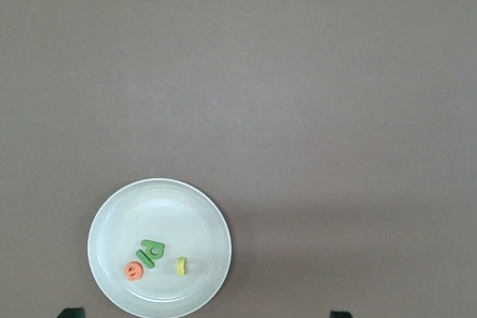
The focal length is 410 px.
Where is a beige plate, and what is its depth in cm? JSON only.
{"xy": [162, 205], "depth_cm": 58.4}
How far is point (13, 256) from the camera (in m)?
0.595
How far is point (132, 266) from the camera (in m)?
0.584
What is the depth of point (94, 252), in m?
0.571
